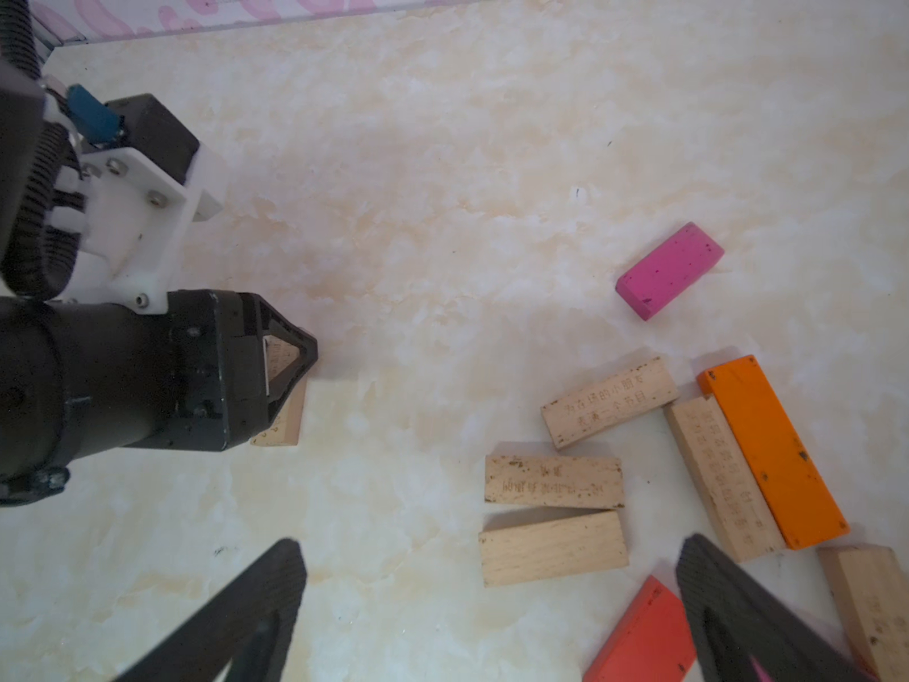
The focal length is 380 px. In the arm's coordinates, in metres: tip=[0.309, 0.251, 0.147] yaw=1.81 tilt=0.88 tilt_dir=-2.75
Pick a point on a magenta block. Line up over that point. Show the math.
Magenta block: pixel (668, 271)
Where the gripper would land: (526, 537)
Gap right in the picture ~ 0.093 m
Gap up in the picture ~ 0.142 m
Picture right, in the arm's axes = (cos(yaw), sin(yaw)) = (cos(1.81), sin(1.81)) = (-0.237, 0.972)
Picture up, in the arm's axes = (-sin(yaw), cos(yaw)) = (-0.972, -0.237)
Move = gap right * picture right + gap up * picture up = 0.093 * (-0.237, 0.972) + 0.142 * (-0.972, -0.237) = (-0.160, 0.057) m
Target = tip + move = (0.309, 0.251) + (-0.160, 0.057) = (0.149, 0.308) m
Distance to move = sqrt((-0.160)**2 + 0.057**2) = 0.170 m
Lined up already (within 0.02 m)? 0.170 >= 0.02, so no
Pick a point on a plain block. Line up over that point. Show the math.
Plain block: pixel (555, 547)
Where the gripper would land: (526, 537)
Gap right in the picture ~ 0.015 m
Gap up in the picture ~ -0.004 m
Picture right, in the arm's axes = (cos(yaw), sin(yaw)) = (cos(1.81), sin(1.81)) = (-0.237, 0.972)
Picture up, in the arm's axes = (-sin(yaw), cos(yaw)) = (-0.972, -0.237)
Move = gap right * picture right + gap up * picture up = 0.015 * (-0.237, 0.972) + (-0.004) * (-0.972, -0.237) = (0.000, 0.016) m
Target = tip + move = (0.309, 0.251) + (0.000, 0.016) = (0.309, 0.267) m
Distance to move = sqrt(0.000**2 + 0.016**2) = 0.016 m
Lined up already (within 0.02 m)? 0.016 < 0.02, so yes
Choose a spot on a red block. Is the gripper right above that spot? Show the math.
Red block: pixel (646, 637)
Where the gripper would land: (526, 537)
Gap right in the picture ~ 0.055 m
Gap up in the picture ~ -0.039 m
Picture right, in the arm's axes = (cos(yaw), sin(yaw)) = (cos(1.81), sin(1.81)) = (-0.237, 0.972)
Picture up, in the arm's axes = (-sin(yaw), cos(yaw)) = (-0.972, -0.237)
Move = gap right * picture right + gap up * picture up = 0.055 * (-0.237, 0.972) + (-0.039) * (-0.972, -0.237) = (0.025, 0.063) m
Target = tip + move = (0.309, 0.251) + (0.025, 0.063) = (0.334, 0.314) m
Distance to move = sqrt(0.025**2 + 0.063**2) = 0.068 m
Lined up (within 0.02 m)? 0.068 >= 0.02, so no
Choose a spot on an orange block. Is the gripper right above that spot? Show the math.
Orange block: pixel (774, 453)
Where the gripper would land: (526, 537)
Gap right in the picture ~ 0.129 m
Gap up in the picture ~ 0.040 m
Picture right, in the arm's axes = (cos(yaw), sin(yaw)) = (cos(1.81), sin(1.81)) = (-0.237, 0.972)
Picture up, in the arm's axes = (-sin(yaw), cos(yaw)) = (-0.972, -0.237)
Move = gap right * picture right + gap up * picture up = 0.129 * (-0.237, 0.972) + 0.040 * (-0.972, -0.237) = (-0.069, 0.116) m
Target = tip + move = (0.309, 0.251) + (-0.069, 0.116) = (0.240, 0.367) m
Distance to move = sqrt((-0.069)**2 + 0.116**2) = 0.135 m
Lined up (within 0.02 m)? 0.135 >= 0.02, so no
